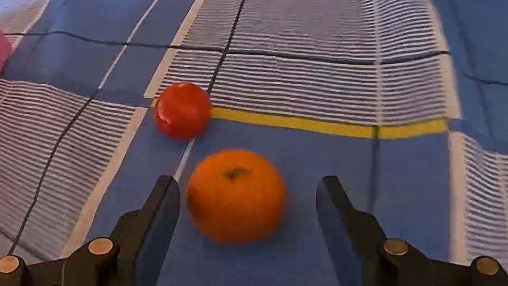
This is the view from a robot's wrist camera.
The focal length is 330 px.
How wide does the hand have to open to take the small red fruit seen at 181,113? (in centimetres) No need to be exact.
=> 3 cm
Say the depth of the blue checked cloth seen at 486,94. (in centimetres) No need to be exact.
=> 16 cm
how far away is the small red fruit seen at 181,113 from the camera in this shot
(in centimetres) No need to be exact.
=> 16 cm
